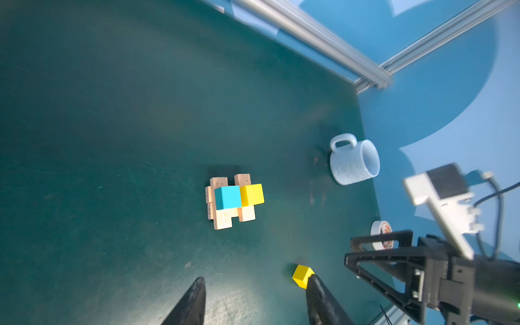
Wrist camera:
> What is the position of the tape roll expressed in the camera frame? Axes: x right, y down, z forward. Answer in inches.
(14.6, 5.5, 22.0)
